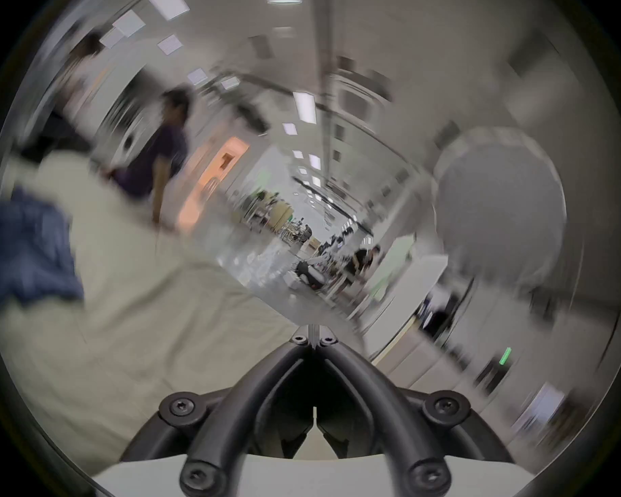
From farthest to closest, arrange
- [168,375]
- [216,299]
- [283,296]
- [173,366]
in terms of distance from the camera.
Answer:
[283,296]
[216,299]
[173,366]
[168,375]

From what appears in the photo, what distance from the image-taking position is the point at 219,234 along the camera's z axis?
293.9cm

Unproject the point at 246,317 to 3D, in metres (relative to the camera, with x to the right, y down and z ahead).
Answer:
(-0.260, 0.281, 0.726)

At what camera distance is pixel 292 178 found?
19.086 ft

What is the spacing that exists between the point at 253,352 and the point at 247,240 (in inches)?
146.58

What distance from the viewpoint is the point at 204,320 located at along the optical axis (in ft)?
1.661

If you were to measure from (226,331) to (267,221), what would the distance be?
542.1 centimetres

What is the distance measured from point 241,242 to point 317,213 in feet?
8.974

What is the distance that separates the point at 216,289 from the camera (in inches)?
28.01

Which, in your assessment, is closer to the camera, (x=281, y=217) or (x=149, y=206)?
(x=149, y=206)

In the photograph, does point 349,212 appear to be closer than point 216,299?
No

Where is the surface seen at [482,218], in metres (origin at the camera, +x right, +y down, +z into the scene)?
(0.927, -0.160, 0.754)

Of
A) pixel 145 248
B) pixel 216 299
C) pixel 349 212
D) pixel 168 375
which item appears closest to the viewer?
pixel 168 375

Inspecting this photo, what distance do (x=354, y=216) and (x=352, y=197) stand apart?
22.45 inches

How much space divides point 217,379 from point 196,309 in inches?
9.32

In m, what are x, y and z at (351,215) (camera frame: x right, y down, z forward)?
(1.216, -0.970, 5.563)

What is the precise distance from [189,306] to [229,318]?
6.54 inches

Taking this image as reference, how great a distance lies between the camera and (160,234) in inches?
24.87

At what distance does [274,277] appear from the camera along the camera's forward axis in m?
3.386

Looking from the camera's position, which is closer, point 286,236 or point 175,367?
point 175,367

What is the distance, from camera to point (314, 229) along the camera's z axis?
567.6 centimetres

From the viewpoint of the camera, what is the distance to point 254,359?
54.1 cm

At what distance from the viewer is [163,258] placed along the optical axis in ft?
1.808
